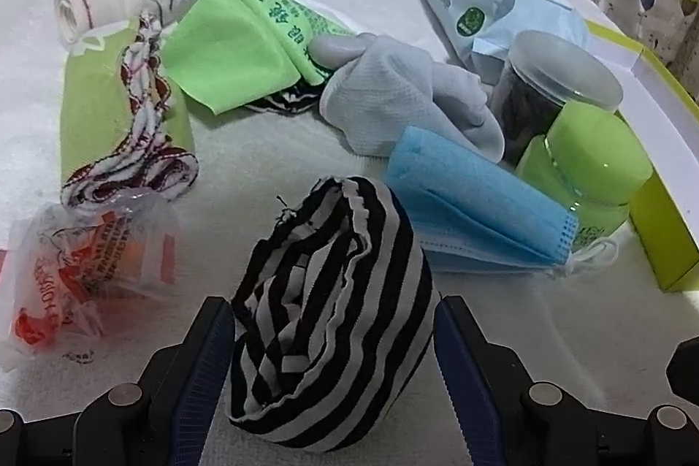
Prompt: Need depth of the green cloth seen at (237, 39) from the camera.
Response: 19.0 cm

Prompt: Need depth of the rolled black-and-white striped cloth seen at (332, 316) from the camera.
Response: 11.7 cm

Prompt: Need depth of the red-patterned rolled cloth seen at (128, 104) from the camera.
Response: 15.4 cm

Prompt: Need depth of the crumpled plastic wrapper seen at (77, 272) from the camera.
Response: 11.8 cm

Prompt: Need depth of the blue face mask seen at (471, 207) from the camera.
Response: 16.5 cm

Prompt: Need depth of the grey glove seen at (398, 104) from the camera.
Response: 19.1 cm

